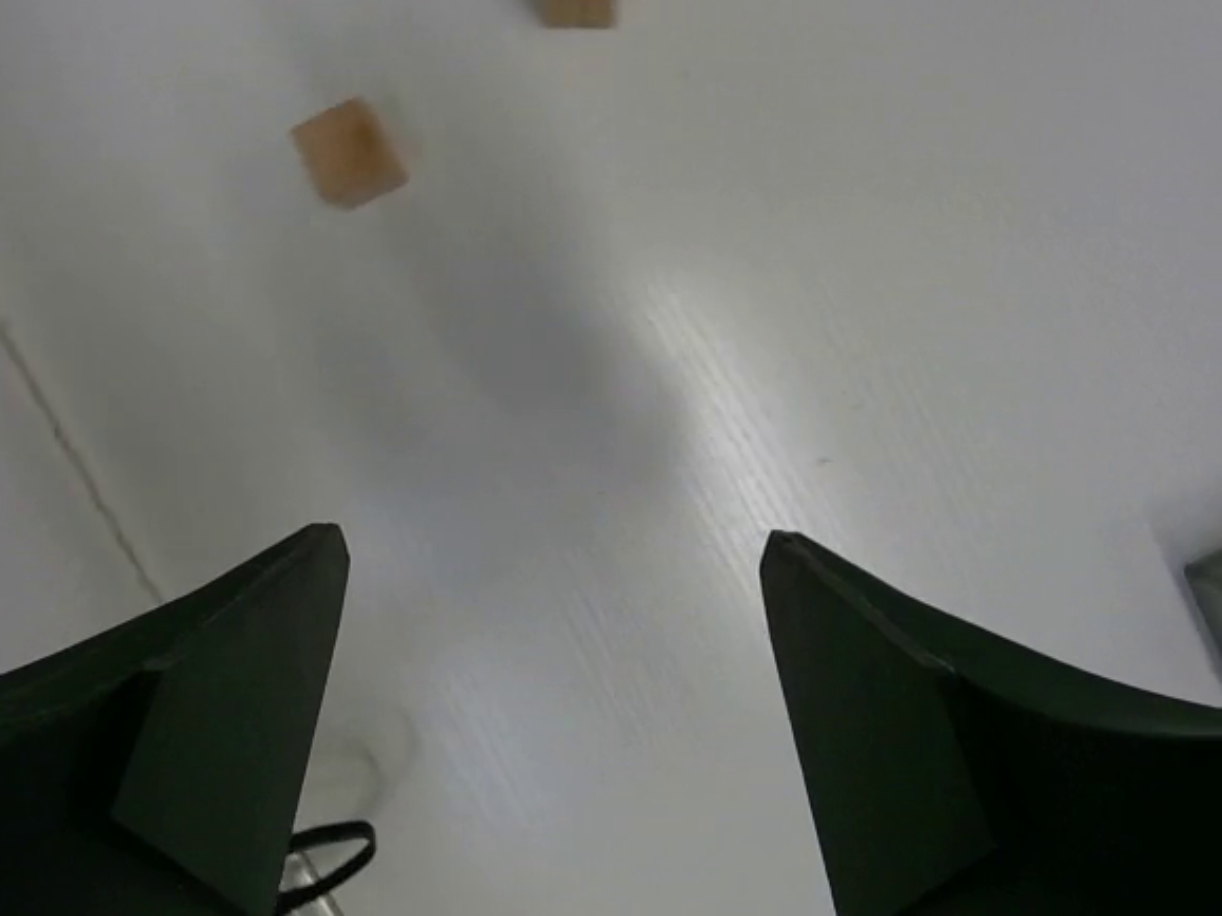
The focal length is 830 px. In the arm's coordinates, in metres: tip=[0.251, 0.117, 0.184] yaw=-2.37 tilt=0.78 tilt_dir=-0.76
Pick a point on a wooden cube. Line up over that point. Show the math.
Wooden cube: pixel (347, 148)
Where the gripper would land: (571, 455)
Gap right in the image ~ -0.084 m
Gap up in the image ~ 0.120 m
Image right, in the arm's axes = (cos(yaw), sin(yaw)) = (cos(-2.37), sin(-2.37)) = (-0.717, -0.697)
Image up, in the arm's axes = (-sin(yaw), cos(yaw)) = (0.697, -0.717)
Move = gap right * image right + gap up * image up = -0.084 * (-0.717, -0.697) + 0.120 * (0.697, -0.717) = (0.144, -0.027) m
New position = tip + move = (0.251, 0.117) + (0.144, -0.027) = (0.395, 0.090) m
Distance to move = sqrt(0.144**2 + (-0.027)**2) = 0.147 m
Lined up before the move (within 0.02 m)? 0.147 >= 0.02, so no
